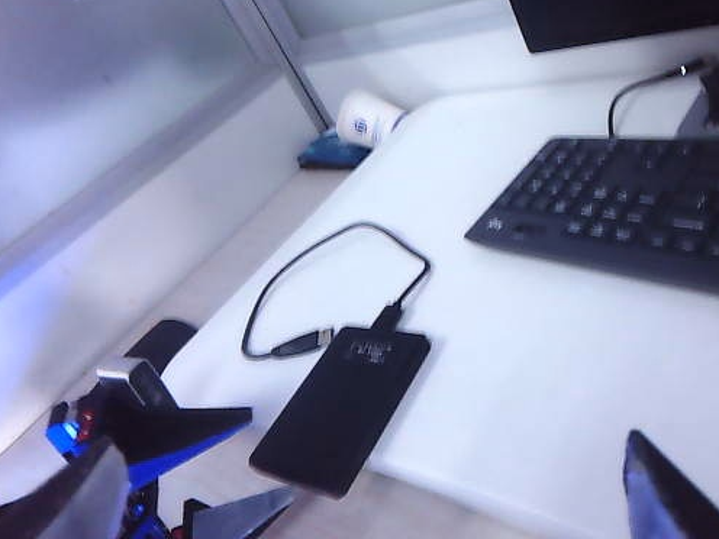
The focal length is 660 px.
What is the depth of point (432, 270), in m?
0.533
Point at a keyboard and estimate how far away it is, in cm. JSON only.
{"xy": [706, 206], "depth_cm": 42.6}
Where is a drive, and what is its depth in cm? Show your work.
Position in the image: (341, 409)
Edge pixels: (292, 483), (395, 329)
Size in pixels = √((395 - 292)² + (483 - 329)²) = 185 px
Physical size ≈ 11.8 cm
Depth = focal length × physical size / size in pixels = 660 × 11.8 / 185 = 42.1 cm
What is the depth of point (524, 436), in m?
0.370
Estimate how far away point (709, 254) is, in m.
0.394
